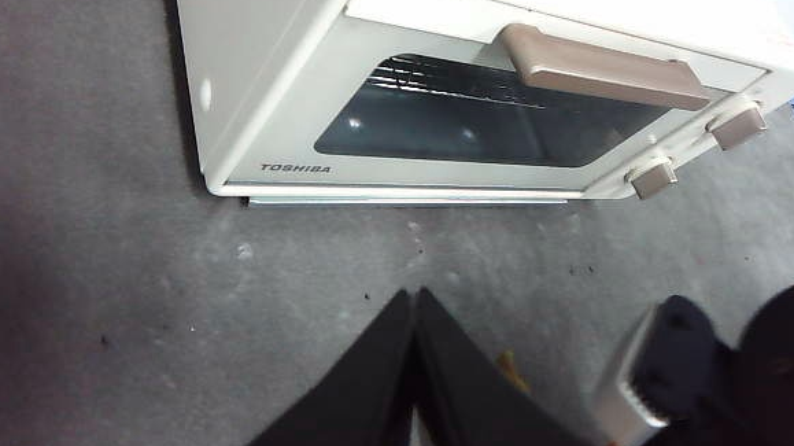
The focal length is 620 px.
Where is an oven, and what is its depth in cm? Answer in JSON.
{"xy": [283, 59], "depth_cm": 25.6}
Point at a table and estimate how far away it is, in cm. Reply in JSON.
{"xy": [91, 239], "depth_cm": 31.5}
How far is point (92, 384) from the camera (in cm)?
28.3
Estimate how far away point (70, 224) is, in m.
0.313
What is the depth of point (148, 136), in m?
0.362
